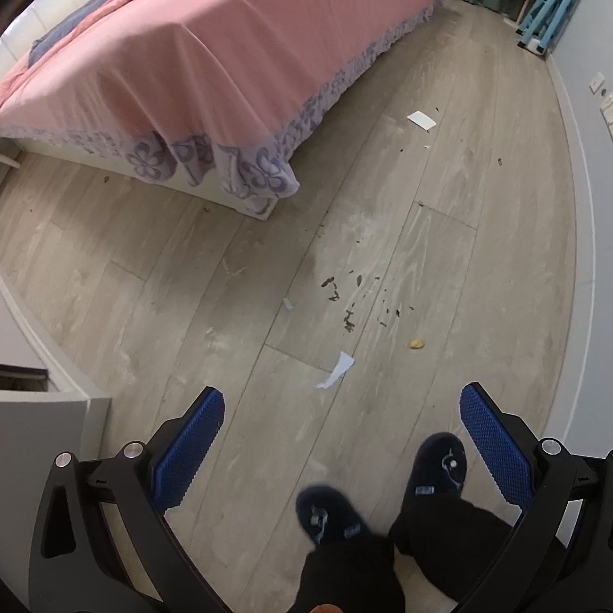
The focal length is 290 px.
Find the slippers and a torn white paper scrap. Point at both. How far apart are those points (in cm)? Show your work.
Slippers: pixel (330, 514), depth ≈ 43.7 cm
Torn white paper scrap: pixel (335, 376), depth ≈ 54.2 cm
Gap across the image ≈ 25.3 cm
Depth gap = 54.2 - 43.7 = 10.5 cm
Straight-line distance = √(gap across the image² + depth gap²) = √(25.3² + 10.5²) = 27.4 cm
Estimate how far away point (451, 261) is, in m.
0.603
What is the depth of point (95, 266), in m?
0.581
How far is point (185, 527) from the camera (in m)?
0.428
